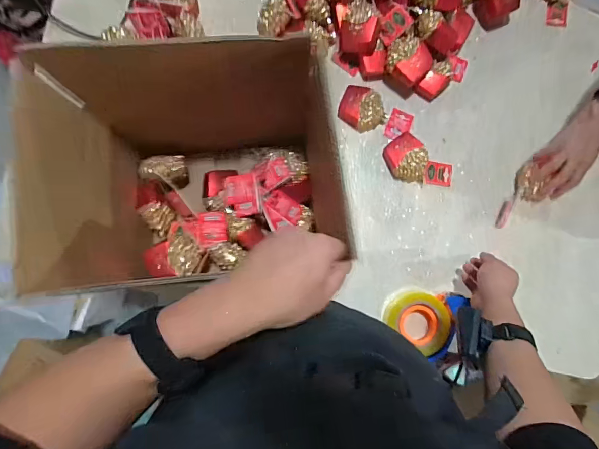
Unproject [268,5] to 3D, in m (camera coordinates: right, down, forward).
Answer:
(-0.053, -0.393, 0.699)

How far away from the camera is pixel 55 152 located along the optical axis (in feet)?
1.49

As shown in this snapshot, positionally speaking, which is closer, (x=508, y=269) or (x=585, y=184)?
(x=508, y=269)

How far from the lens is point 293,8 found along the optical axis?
71.2cm

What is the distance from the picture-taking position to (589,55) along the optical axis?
2.570ft

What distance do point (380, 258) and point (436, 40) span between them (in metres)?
0.42

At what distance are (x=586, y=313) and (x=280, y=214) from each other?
64.4cm

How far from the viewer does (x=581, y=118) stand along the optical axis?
659mm

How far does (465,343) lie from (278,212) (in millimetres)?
341

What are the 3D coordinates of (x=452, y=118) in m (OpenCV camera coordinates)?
(0.309, -0.213, 0.751)

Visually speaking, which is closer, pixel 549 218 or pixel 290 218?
pixel 290 218

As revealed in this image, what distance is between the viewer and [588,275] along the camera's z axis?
2.412 ft

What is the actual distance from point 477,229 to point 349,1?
0.50m

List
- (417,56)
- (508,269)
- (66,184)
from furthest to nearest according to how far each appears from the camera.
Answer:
1. (417,56)
2. (508,269)
3. (66,184)

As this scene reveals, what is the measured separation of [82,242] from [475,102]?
723 mm

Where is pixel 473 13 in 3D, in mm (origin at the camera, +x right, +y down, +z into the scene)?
(352, -424, 755)

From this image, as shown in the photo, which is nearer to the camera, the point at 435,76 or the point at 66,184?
the point at 66,184

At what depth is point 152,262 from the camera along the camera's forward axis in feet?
2.00

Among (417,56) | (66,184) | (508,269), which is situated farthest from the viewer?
(417,56)

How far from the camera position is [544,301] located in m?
0.76

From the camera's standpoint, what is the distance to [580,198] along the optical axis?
72.2cm

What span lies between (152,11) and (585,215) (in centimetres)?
89.8

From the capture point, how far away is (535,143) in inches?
29.21
